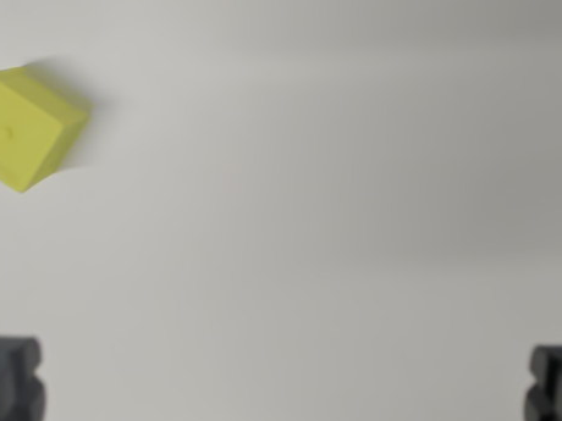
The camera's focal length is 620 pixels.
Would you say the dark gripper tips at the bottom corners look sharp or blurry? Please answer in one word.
Blurry
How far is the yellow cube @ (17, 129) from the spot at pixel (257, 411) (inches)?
11.0
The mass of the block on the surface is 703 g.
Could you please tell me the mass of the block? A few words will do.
It is 703 g.
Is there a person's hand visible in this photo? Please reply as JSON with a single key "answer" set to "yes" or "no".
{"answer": "no"}
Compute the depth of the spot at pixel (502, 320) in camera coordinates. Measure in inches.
18.7
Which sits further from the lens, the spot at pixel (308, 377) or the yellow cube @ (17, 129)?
spot at pixel (308, 377)
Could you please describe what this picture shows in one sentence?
A yellow-green block sits near the left edge of a plain, light grey surface, with dark gripper tips visible in the two bottom corners.
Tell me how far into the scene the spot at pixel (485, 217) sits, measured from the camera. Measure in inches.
17.8
